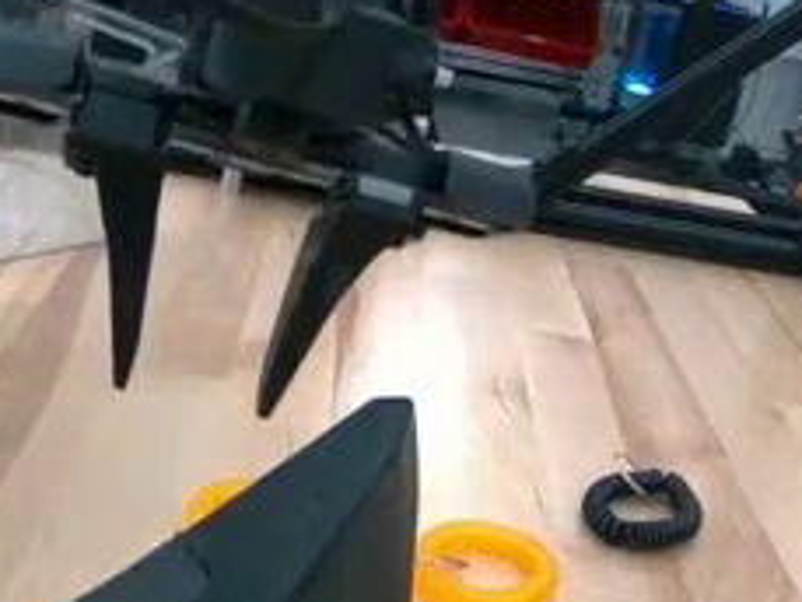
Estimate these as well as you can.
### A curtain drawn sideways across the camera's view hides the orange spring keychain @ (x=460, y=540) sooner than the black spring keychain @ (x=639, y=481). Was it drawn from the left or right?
Left.

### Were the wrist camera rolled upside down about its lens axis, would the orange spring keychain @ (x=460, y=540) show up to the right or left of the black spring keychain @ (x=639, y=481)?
Right.

